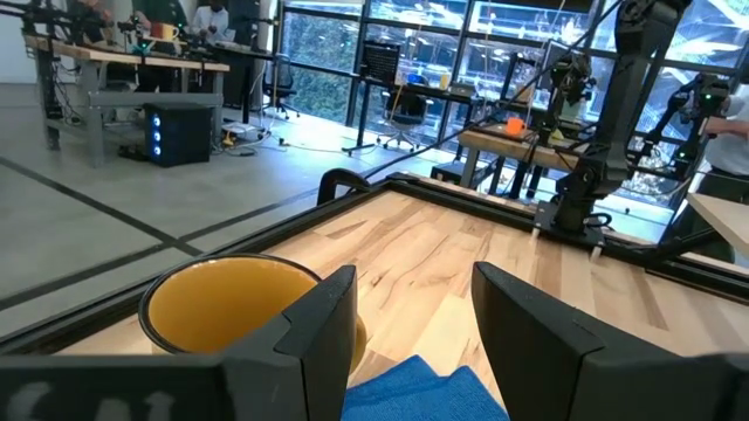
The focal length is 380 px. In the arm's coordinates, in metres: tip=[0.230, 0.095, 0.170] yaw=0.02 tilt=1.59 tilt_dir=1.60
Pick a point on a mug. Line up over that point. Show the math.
Mug: at (217, 297)
Where the gripper would land: below the picture
Error right in the picture ≈ -0.109 m
Error up in the picture ≈ 0.142 m
Picture right, in the arm's axes = (cos(yaw), sin(yaw)) = (cos(0.02), sin(0.02)) = (1.000, 0.020)
Picture up, in the arm's axes = (-sin(yaw), cos(yaw)) = (-0.020, 1.000)
Move = error right × picture right + error up × picture up = -0.109 × (1.000, 0.020) + 0.142 × (-0.020, 1.000) = (-0.112, 0.140) m
Goal = tip + move = (0.230, 0.095) + (-0.112, 0.140) = (0.118, 0.235) m
Distance to move = √((-0.112)² + 0.140²) = 0.179 m
Lined up before moving (within 0.02 m)? 0.179 ≥ 0.02, so no
